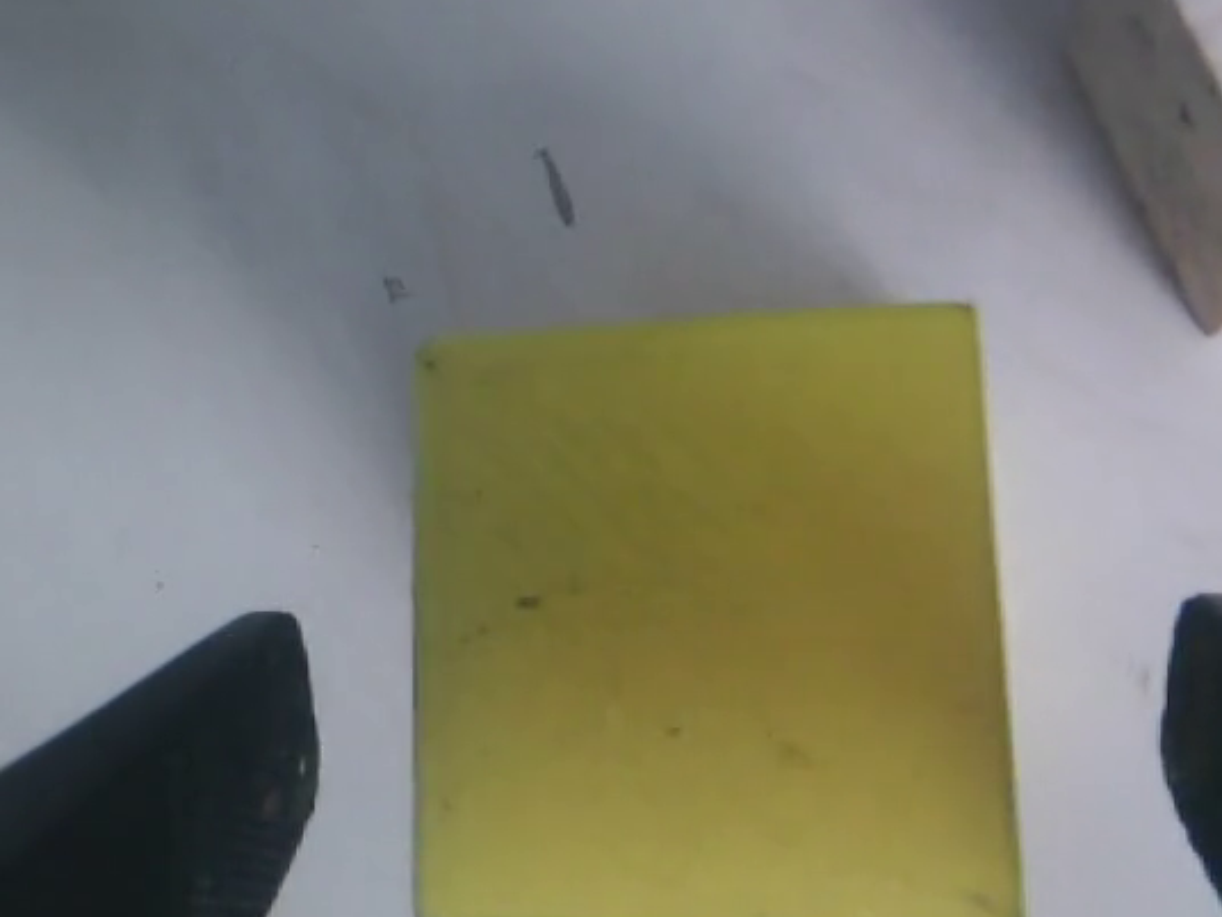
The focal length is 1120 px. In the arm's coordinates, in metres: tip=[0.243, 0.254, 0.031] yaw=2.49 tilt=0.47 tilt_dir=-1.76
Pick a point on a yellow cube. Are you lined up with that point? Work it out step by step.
Yellow cube: at (712, 708)
Going straight down, the gripper lands at: (740, 687)
Gap right in the picture ≈ -0.001 m
Gap up in the picture ≈ -0.001 m
Picture right, in the arm's axes = (cos(yaw), sin(yaw)) = (cos(2.49), sin(2.49)) = (-0.795, 0.606)
Picture up, in the arm's axes = (-sin(yaw), cos(yaw)) = (-0.606, -0.795)
Move = gap right × picture right + gap up × picture up = -0.001 × (-0.795, 0.606) + (-0.001) × (-0.606, -0.795) = (0.001, 0.000) m
Target = tip + move = (0.243, 0.254) + (0.001, 0.000) = (0.244, 0.254) m
Distance to move = √(0.001² + 0.000²) = 0.001 m
Lined up (within 0.02 m)? 0.001 < 0.02, so yes
